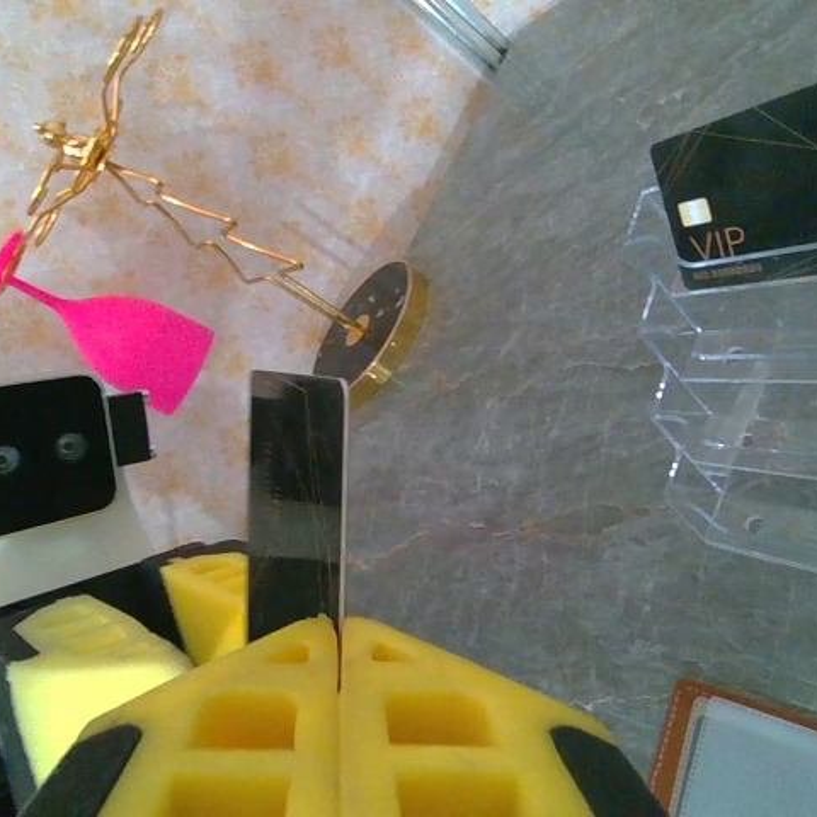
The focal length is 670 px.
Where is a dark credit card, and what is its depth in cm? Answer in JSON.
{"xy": [773, 186], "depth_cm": 20.1}
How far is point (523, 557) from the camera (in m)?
0.34
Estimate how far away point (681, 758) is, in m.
0.23
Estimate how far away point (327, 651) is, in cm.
7.9
